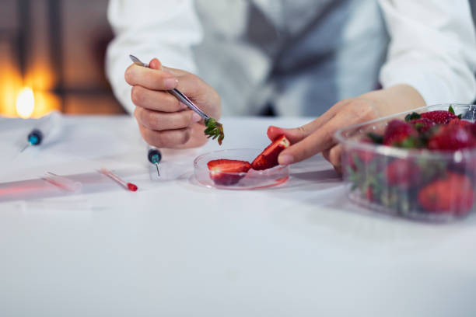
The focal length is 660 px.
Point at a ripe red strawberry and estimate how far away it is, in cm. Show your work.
Position in the image: (448, 195)
Edge pixels: (418, 199), (473, 191)
Size in the image = sqrt((473 - 418)**2 + (199 - 191)**2) = 56 px
True size ~ 4.3 cm
Distance from the camera = focal length * true size / size in the image = 660 * 4.3 / 56 = 50.7 cm
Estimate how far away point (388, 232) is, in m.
0.528
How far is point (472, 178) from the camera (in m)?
0.517
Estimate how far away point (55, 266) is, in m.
0.506
